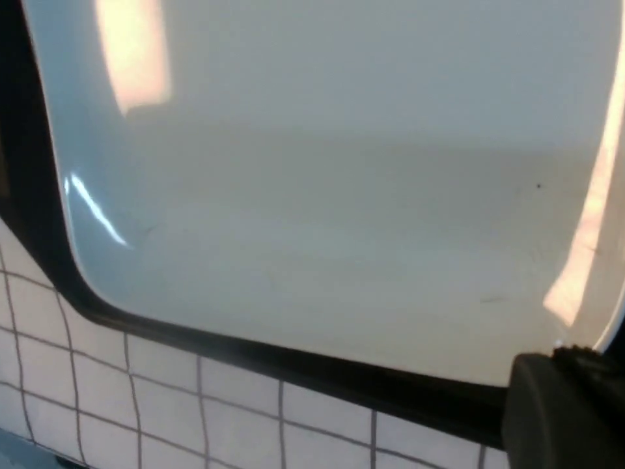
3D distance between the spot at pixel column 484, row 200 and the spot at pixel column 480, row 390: 3.1 in
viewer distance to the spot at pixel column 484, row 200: 8.3 in
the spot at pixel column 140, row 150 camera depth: 11.0 in
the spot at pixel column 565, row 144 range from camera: 7.5 in
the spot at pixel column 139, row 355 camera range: 12.9 in
